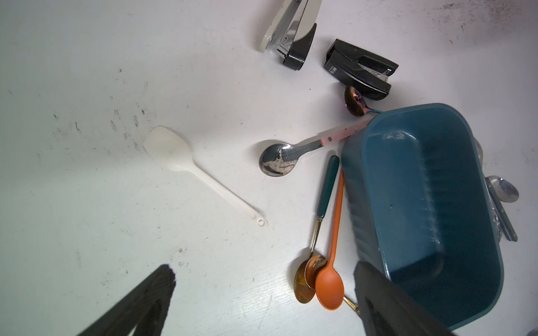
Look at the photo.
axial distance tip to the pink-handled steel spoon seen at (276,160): 14.9 cm.
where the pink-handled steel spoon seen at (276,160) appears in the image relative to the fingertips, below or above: Above.
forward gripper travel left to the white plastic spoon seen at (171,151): 15.7 cm.
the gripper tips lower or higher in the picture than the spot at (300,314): Higher.
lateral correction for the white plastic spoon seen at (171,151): Left.
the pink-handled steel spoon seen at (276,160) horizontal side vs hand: Right.
